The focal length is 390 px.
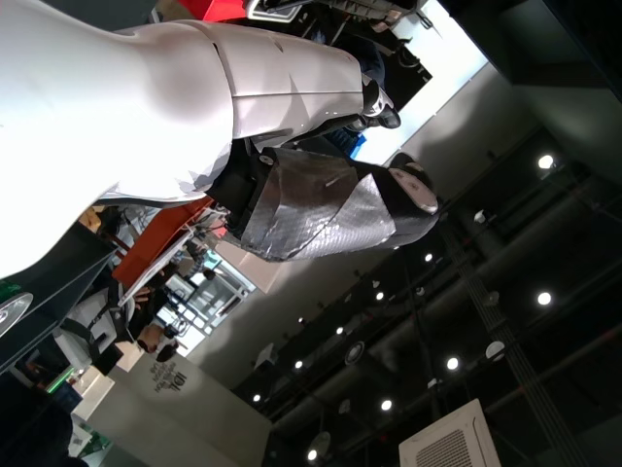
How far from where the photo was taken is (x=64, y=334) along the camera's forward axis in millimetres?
1580

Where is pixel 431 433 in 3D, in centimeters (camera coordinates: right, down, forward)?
(101.4, 179.6, 343.6)

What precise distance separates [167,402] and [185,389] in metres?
0.361

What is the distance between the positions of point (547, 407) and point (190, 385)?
523.7 centimetres

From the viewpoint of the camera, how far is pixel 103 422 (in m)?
5.817

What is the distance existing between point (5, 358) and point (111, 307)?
1.649 metres

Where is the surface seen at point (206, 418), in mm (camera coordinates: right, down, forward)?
(-1829, 2986, 6170)

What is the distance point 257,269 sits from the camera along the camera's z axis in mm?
1787

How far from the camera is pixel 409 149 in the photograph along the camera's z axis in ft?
21.848

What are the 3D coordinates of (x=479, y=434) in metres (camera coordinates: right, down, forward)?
(1.289, 1.611, 3.063)

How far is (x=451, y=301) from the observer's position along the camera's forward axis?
17.187 ft

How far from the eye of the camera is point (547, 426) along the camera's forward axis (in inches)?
129.80

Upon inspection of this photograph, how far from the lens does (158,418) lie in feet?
18.894

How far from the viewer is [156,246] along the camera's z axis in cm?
135.3

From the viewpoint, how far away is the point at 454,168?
6.602m

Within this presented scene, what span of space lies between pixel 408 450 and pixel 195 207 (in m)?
3.244
